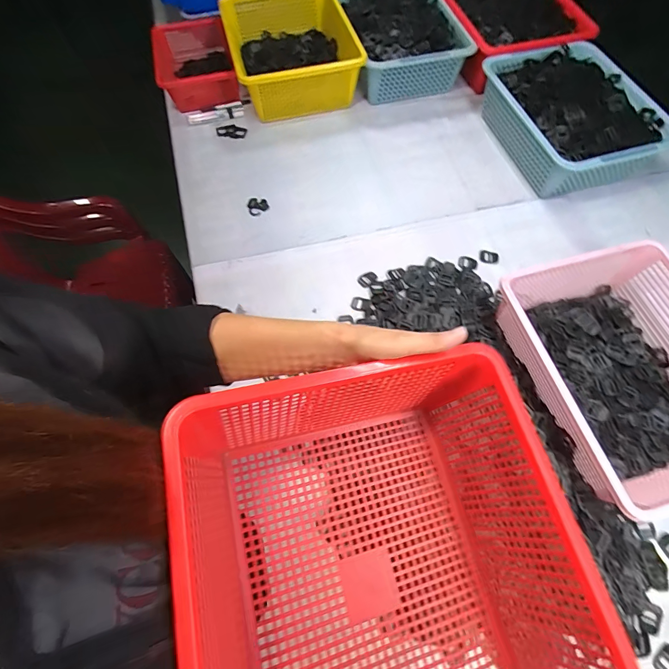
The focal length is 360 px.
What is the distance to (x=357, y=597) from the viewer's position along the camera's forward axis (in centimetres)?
35.7

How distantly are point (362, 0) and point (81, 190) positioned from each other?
1.00m

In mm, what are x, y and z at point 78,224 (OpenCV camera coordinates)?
(-768, -330, 1094)

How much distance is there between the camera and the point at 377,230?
2.637 ft

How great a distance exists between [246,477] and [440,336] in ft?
0.80

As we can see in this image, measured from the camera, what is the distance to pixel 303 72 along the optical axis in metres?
0.87

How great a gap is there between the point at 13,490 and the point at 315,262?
67.5 centimetres

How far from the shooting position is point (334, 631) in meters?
0.34

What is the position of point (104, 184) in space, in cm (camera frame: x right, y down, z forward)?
(-64.8, -42.3, 102.6)

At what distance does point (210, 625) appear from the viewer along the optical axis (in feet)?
0.94

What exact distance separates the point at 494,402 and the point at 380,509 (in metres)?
0.23

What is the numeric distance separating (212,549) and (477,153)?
1.04m

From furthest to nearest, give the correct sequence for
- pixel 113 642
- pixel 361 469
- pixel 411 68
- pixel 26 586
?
pixel 411 68, pixel 361 469, pixel 113 642, pixel 26 586

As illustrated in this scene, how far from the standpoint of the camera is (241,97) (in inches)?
38.29

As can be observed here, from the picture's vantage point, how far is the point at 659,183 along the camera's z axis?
87.4 centimetres

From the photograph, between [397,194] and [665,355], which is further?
[397,194]

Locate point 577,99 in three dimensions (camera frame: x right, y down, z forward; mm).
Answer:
(566, -548, 848)

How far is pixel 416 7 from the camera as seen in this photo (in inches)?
42.40

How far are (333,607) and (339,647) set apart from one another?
0.03 m

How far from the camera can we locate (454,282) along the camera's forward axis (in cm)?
74.3

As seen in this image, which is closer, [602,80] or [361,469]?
[361,469]

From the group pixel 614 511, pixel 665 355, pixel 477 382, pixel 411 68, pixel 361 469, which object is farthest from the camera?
pixel 411 68
